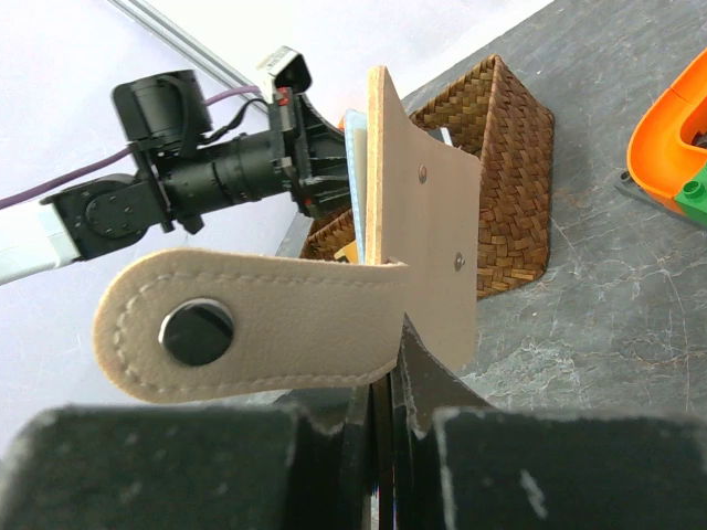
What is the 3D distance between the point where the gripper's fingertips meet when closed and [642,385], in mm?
168

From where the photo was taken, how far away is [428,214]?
0.499ft

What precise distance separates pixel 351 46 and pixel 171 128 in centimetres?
46.1

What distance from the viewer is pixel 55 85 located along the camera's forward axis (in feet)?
2.686

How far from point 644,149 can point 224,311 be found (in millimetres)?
298

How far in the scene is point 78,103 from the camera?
83.3cm

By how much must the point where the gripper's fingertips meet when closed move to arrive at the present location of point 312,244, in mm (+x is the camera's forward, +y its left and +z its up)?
(382, 54, 40)

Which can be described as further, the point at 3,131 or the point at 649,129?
the point at 3,131

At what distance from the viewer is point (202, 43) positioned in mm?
923

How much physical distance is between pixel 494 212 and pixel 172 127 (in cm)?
26.9

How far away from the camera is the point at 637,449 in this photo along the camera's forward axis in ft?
0.101

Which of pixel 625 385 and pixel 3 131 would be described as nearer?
pixel 625 385

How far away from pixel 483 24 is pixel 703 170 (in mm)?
477

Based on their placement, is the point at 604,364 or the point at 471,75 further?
the point at 471,75

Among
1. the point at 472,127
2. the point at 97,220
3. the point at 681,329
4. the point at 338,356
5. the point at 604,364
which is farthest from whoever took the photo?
the point at 472,127

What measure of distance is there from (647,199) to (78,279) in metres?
0.823

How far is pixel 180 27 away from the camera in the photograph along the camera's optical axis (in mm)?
907

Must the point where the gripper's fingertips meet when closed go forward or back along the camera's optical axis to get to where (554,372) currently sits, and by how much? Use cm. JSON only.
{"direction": "forward", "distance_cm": 13.1}

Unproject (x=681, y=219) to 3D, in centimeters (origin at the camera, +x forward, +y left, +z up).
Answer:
(26.1, -18.9, 2.7)

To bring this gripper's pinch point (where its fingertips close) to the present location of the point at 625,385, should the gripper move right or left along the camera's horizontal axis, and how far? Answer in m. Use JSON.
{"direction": "right", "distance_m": 0.134}

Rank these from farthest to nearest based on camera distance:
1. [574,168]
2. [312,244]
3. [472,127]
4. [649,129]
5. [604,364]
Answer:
[312,244]
[472,127]
[574,168]
[649,129]
[604,364]

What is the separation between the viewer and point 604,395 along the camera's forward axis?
247 mm

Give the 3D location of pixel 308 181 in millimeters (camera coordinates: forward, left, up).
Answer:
(390, 35, 67)

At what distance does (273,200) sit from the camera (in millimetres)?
988

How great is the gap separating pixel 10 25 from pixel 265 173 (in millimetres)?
680

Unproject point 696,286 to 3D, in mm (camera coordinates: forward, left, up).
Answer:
(235, -179, -11)

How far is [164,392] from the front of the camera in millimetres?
64
